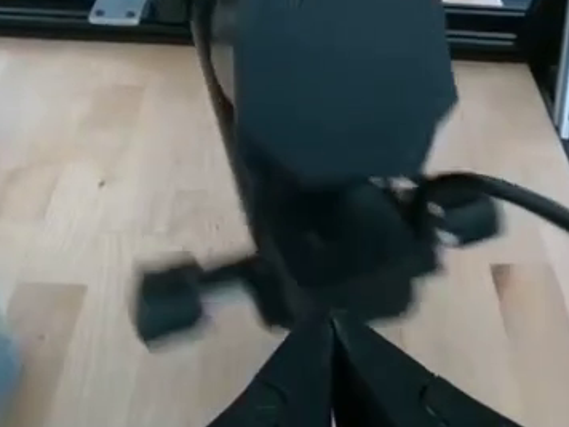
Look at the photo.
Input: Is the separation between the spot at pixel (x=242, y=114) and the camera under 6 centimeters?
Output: No.
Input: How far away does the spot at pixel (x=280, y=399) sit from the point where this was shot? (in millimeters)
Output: It's 66 millimeters away.
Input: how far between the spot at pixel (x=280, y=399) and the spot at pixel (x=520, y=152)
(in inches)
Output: roughly 17.1 inches
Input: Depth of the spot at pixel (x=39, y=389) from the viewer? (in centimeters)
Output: The camera is 29.6 centimeters from the spot at pixel (x=39, y=389).
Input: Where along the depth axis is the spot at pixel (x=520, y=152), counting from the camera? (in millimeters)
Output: Close to 445 millimeters.
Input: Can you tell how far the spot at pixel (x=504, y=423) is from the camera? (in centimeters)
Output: About 6.1 centimeters from the camera.
